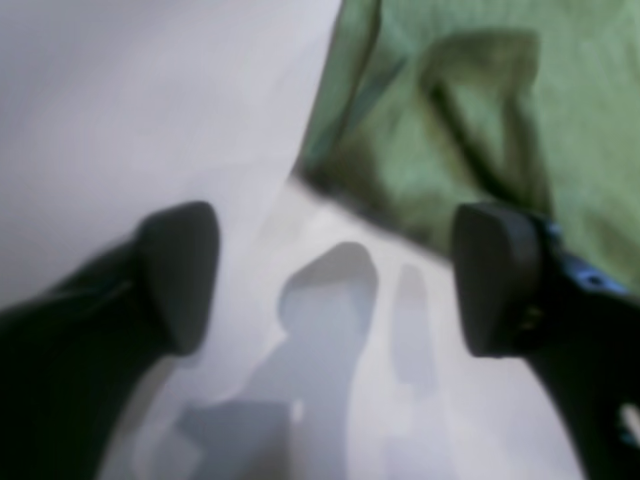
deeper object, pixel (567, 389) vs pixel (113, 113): Pixel (113, 113)
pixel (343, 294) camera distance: 12.4 centimetres
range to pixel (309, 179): 12.6 centimetres
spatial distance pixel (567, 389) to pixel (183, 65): 13.1 centimetres
